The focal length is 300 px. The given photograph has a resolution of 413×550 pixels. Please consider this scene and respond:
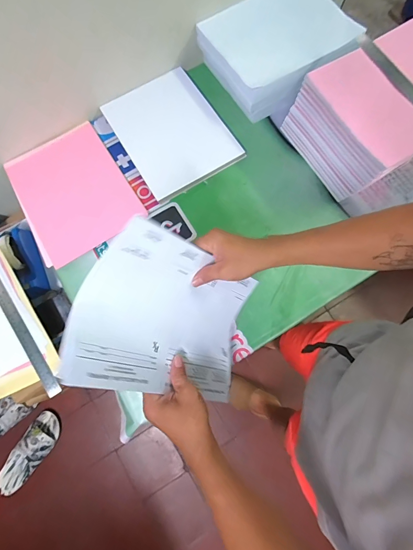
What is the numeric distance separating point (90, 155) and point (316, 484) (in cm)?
72.0

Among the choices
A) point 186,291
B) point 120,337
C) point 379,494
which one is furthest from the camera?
point 186,291

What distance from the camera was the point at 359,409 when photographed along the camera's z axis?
0.34 metres

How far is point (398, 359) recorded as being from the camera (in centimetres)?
32.2

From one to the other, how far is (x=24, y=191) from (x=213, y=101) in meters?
0.46

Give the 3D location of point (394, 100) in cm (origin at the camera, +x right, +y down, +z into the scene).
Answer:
(31.5, -29.4, 50.6)

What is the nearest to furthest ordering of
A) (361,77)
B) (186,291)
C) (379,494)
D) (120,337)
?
1. (379,494)
2. (120,337)
3. (186,291)
4. (361,77)

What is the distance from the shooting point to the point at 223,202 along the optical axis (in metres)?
0.63

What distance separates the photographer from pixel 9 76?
61.9 centimetres

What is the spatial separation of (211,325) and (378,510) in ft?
0.98

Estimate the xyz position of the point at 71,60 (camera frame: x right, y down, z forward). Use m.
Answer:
(-0.309, -0.491, 0.659)

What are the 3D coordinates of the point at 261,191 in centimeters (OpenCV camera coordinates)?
(11.4, -17.7, 63.2)

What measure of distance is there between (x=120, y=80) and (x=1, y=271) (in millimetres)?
523

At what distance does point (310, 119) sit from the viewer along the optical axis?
0.56m

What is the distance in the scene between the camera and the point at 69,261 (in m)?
0.60

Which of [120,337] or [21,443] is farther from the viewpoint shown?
[21,443]

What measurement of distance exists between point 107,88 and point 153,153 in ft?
0.78

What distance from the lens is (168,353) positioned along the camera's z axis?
0.45 m

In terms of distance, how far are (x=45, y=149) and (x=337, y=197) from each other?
63.7cm

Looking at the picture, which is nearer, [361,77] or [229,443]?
[361,77]

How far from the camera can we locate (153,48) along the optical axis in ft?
2.22

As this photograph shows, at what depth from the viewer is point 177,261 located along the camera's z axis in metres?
0.41

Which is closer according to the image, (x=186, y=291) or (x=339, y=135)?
(x=186, y=291)
